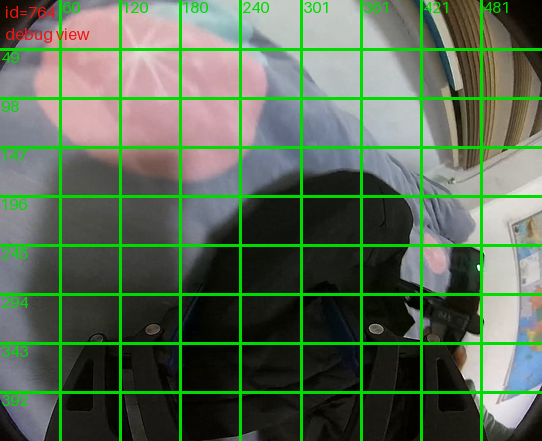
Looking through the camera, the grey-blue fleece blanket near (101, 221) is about 7.4 centimeters away.
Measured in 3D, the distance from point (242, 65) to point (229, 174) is 8.6 centimeters.
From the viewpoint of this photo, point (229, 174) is 11.7 centimeters away.
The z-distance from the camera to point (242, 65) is 11.5 centimeters.
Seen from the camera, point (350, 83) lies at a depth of 25.9 centimeters.
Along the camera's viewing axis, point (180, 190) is 9.8 centimeters out.
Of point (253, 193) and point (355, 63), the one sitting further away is point (355, 63).
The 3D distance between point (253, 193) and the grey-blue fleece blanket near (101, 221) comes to 9.0 centimeters.
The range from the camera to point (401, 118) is 32.5 centimeters.
